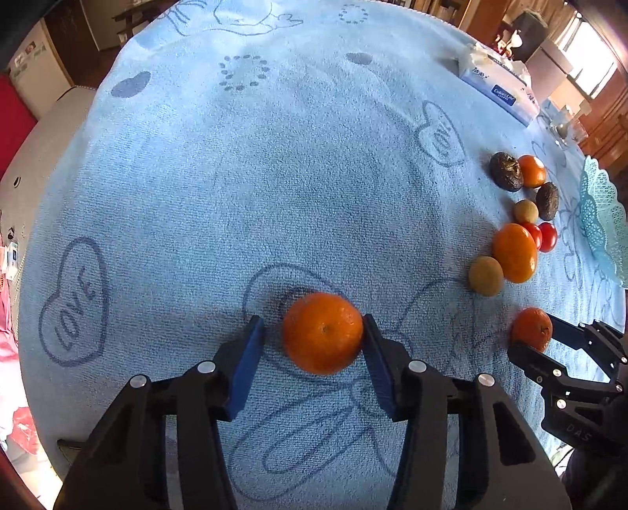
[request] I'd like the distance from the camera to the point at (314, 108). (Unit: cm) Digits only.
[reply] 16.2
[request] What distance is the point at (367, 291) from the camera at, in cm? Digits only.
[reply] 13.3
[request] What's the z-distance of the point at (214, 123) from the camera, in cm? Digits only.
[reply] 14.6
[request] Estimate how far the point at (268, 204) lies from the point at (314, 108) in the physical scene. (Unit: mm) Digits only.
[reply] 92
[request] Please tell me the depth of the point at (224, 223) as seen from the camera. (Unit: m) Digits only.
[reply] 0.134
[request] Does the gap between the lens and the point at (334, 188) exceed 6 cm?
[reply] yes
